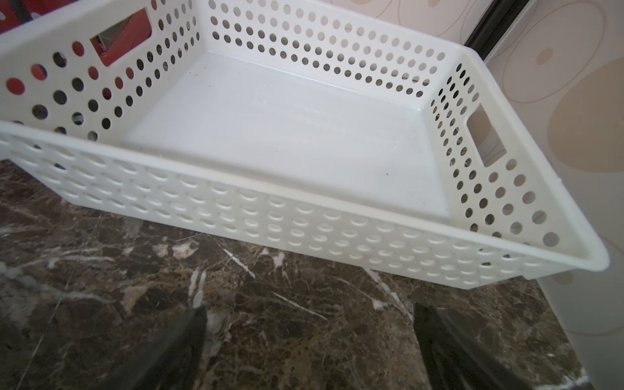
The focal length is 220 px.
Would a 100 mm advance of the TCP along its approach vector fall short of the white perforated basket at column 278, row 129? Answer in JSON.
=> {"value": true}
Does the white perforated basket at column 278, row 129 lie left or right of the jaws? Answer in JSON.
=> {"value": "left"}
